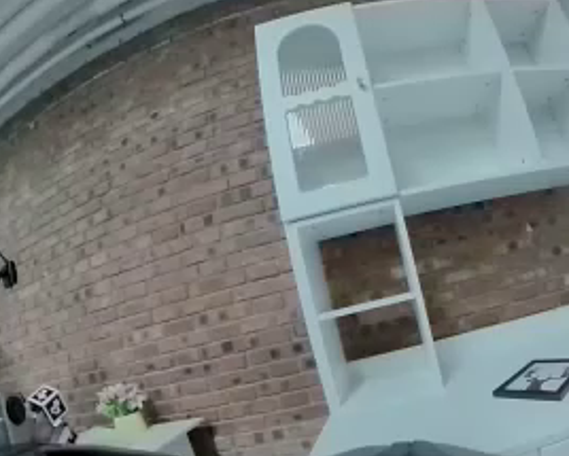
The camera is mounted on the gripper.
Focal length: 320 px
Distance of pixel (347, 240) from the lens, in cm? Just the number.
110.1
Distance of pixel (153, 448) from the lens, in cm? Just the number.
87.7
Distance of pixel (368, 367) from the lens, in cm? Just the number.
92.1
